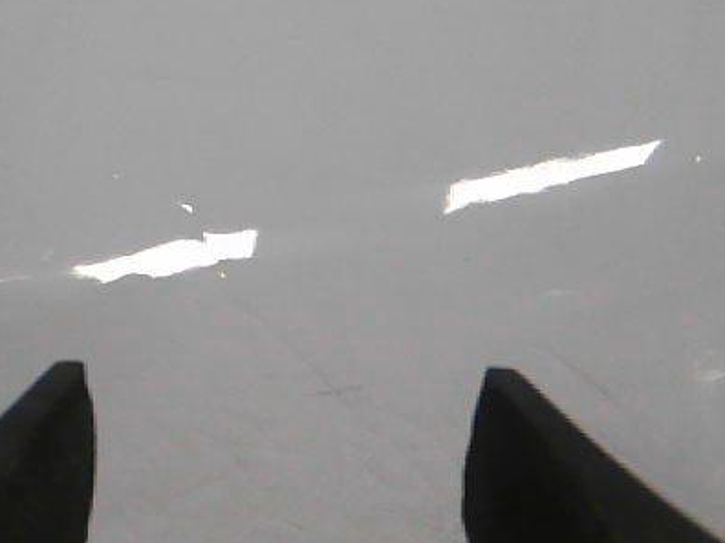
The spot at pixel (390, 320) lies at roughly 8.6 in from the camera.
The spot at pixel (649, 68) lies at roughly 9.6 in from the camera.
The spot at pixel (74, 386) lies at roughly 4.0 in from the camera.
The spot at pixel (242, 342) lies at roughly 8.0 in from the camera.
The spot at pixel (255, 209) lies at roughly 7.9 in from the camera.
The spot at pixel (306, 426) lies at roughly 8.3 in from the camera.
